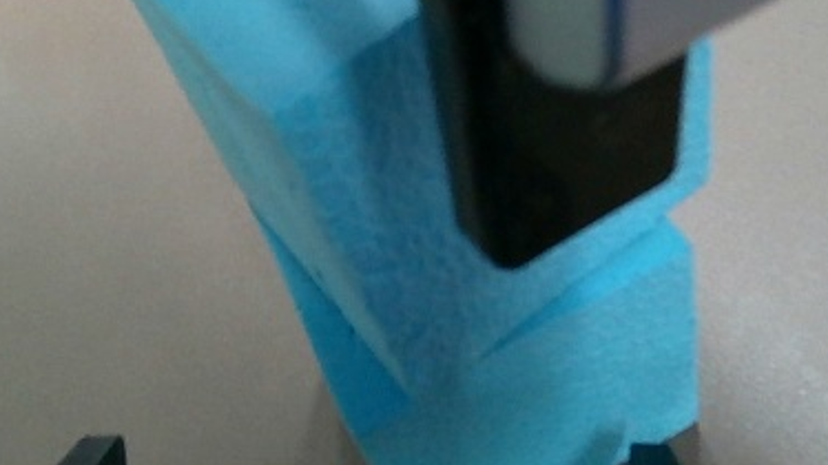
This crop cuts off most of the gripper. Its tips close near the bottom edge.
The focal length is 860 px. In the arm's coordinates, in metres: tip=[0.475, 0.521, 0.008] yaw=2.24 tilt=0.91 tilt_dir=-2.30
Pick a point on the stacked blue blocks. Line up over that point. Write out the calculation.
Stacked blue blocks: at (459, 282)
Spot straight below the gripper: (385, 461)
Offset right in the image ~ 0.028 m
Offset up in the image ~ -0.007 m, ignoring height (the point only appears above the landing spot because of the viewpoint)
Image right, in the arm's axes = (cos(yaw), sin(yaw)) = (cos(2.24), sin(2.24)) = (-0.620, 0.784)
Image up, in the arm's axes = (-sin(yaw), cos(yaw)) = (-0.784, -0.620)
Move = offset right * image right + offset up * image up = 0.028 * (-0.620, 0.784) + (-0.007) * (-0.784, -0.620) = (-0.012, 0.026) m
Target = tip + move = (0.475, 0.521) + (-0.012, 0.026) = (0.463, 0.547) m
Length of the move = sqrt((-0.012)**2 + 0.026**2) = 0.029 m
Lined up to begin with (within 0.02 m)? 0.029 >= 0.02, so no
